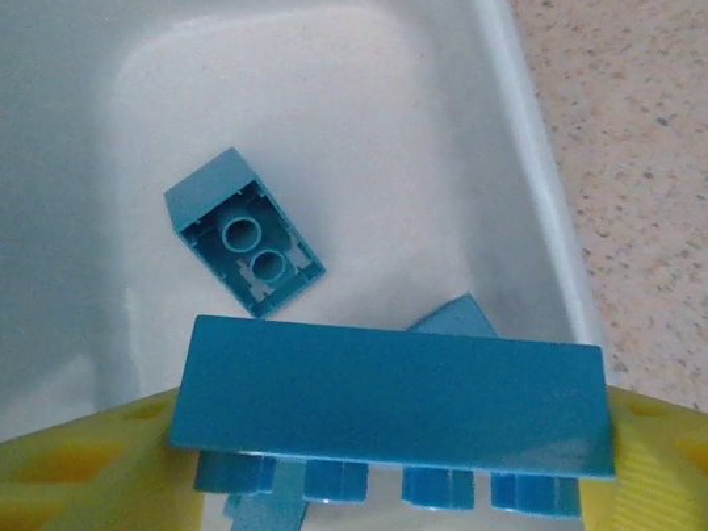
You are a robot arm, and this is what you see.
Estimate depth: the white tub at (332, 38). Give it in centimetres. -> 21.6 centimetres
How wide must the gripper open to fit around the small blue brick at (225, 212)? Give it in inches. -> 1.2 inches
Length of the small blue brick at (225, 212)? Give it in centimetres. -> 5.8 centimetres
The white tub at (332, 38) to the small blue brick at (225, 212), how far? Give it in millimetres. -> 91 millimetres
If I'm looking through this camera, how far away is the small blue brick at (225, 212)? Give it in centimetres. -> 17.4 centimetres
